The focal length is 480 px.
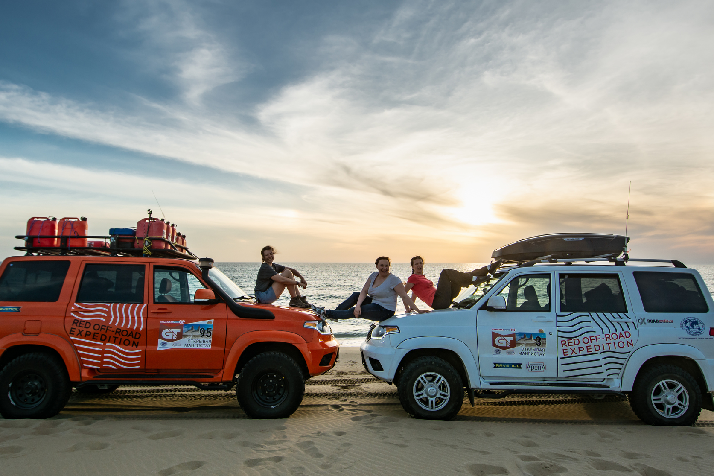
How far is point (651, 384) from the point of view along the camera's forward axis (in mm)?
6024

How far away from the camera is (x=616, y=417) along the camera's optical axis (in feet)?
21.6

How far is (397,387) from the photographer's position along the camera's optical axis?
242 inches

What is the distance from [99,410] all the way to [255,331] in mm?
2537

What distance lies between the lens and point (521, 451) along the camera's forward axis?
16.9ft

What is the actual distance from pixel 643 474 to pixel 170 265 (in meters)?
5.62

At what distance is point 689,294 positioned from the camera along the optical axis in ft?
20.3

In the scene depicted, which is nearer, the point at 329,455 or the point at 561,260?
the point at 329,455

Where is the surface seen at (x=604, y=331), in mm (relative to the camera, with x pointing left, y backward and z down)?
(-3058, -6066, 1160)

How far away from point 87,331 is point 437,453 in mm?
4352

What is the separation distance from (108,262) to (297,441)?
10.8 ft

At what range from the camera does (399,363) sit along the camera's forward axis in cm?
617

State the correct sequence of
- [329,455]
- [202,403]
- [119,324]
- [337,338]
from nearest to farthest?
[329,455], [119,324], [202,403], [337,338]

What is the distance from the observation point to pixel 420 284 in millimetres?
8554

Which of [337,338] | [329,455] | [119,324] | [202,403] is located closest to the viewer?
[329,455]

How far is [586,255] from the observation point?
6.88 meters

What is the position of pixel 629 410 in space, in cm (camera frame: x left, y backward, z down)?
(-384, -696, 243)

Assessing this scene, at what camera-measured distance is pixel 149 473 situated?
4.41m

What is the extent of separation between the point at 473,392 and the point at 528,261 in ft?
6.28

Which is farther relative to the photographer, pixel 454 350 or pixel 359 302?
pixel 359 302

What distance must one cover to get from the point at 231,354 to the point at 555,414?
443cm

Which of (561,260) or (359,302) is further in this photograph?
(359,302)

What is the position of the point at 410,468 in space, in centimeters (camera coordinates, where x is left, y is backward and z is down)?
(-50, -464, 220)
